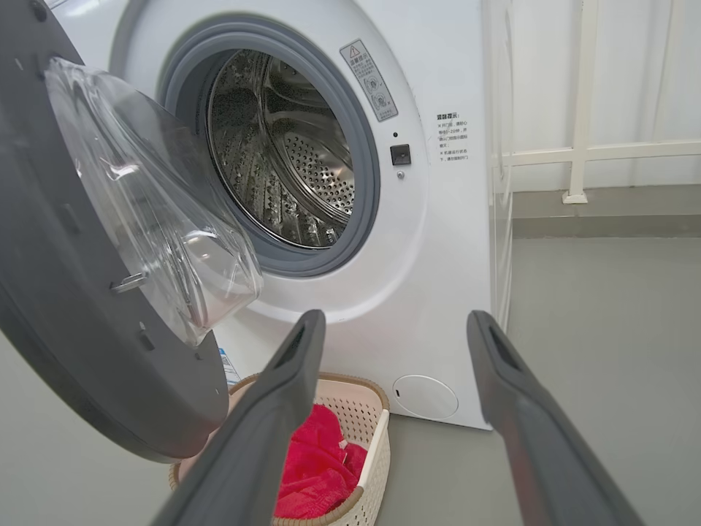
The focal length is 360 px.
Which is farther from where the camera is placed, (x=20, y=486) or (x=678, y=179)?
(x=678, y=179)

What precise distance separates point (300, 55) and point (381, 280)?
0.924ft

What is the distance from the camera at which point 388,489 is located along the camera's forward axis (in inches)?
20.09

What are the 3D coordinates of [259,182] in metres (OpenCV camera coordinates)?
(-0.185, -0.165, 0.746)

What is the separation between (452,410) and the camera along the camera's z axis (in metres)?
0.530

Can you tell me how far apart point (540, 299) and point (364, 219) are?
58.4 centimetres

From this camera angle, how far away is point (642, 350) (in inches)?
23.76

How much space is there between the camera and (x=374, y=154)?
0.404m

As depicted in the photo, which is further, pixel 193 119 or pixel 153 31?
pixel 193 119

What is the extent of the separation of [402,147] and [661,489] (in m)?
0.540

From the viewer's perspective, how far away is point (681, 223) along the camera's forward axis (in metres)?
0.938

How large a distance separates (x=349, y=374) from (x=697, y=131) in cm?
115.6

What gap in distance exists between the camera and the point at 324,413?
1.799 feet

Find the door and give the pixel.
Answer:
[28,277]

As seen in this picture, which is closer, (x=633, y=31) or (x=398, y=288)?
(x=398, y=288)

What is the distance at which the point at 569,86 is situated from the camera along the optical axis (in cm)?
93.2

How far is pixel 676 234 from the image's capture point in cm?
94.7

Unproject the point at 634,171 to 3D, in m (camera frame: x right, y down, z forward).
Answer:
(0.896, -0.291, 1.037)
